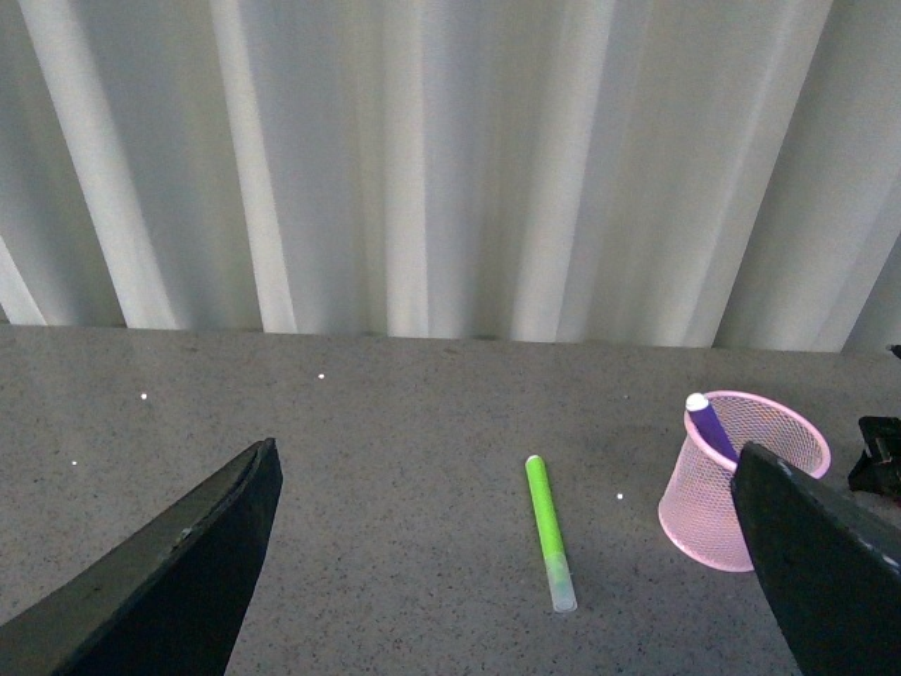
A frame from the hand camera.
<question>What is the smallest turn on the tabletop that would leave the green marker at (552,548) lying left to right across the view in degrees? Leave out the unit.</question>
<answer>87</answer>
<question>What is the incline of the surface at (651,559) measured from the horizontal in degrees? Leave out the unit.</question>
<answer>0</answer>
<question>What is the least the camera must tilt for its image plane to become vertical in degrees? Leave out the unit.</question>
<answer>31</answer>
